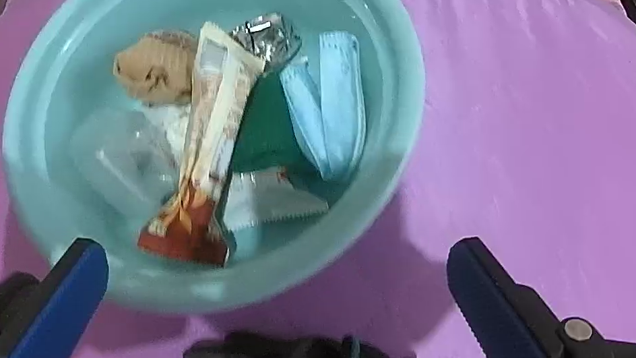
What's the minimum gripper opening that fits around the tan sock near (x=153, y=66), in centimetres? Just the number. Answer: 5.5
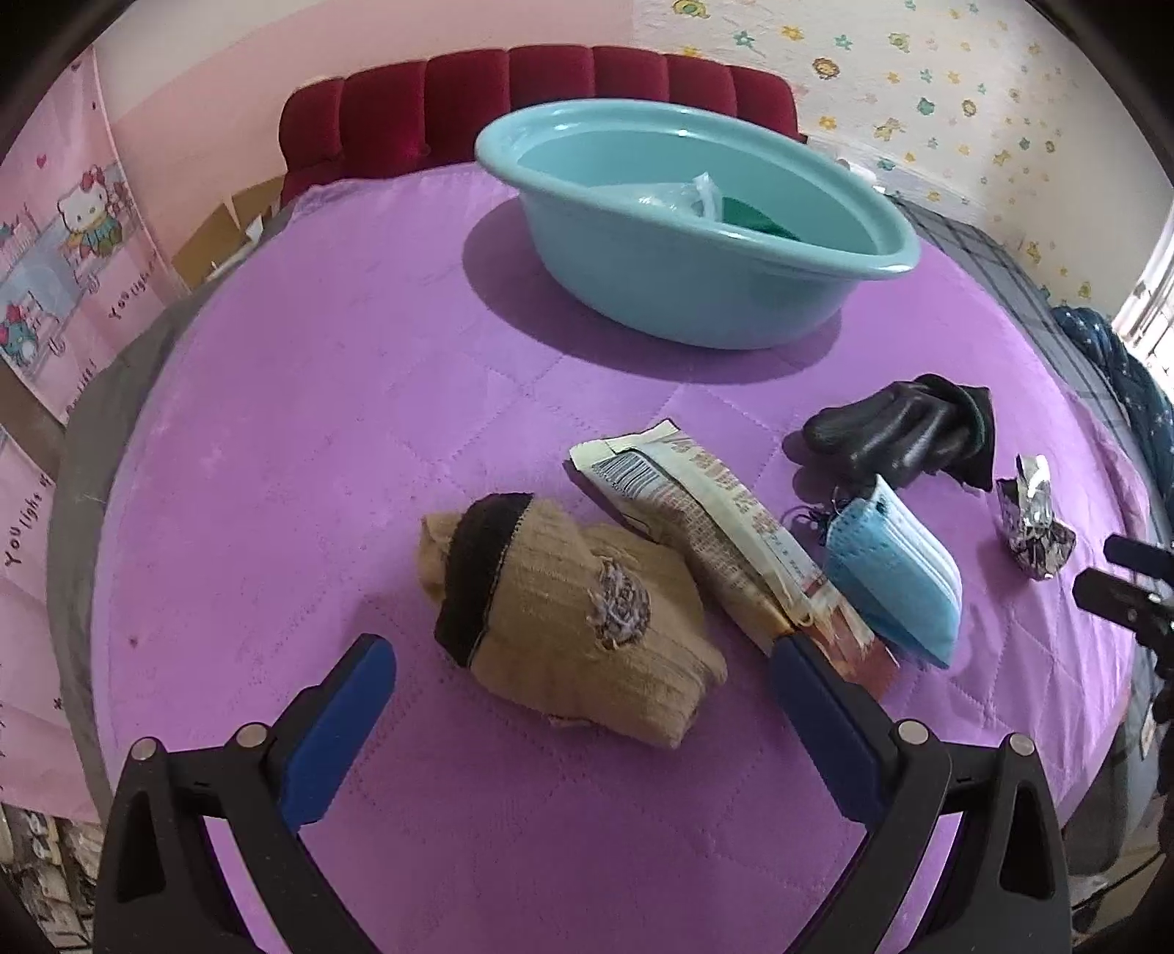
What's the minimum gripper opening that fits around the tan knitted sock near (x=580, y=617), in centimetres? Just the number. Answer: 6.8
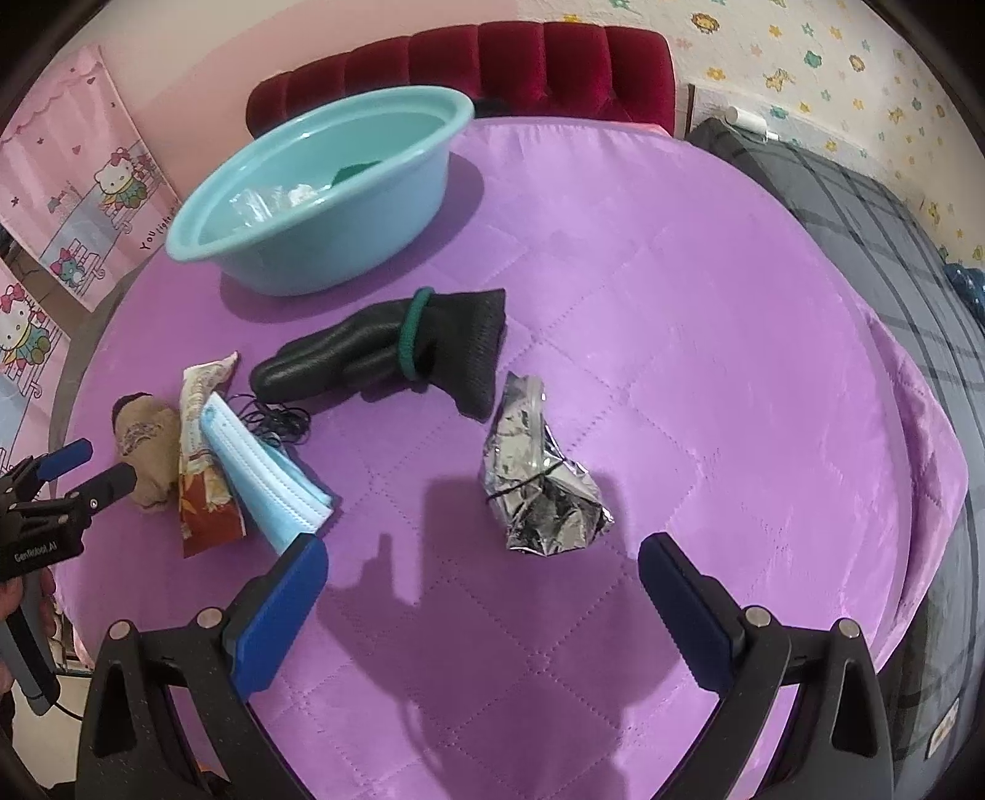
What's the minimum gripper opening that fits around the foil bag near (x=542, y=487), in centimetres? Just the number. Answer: 3.6
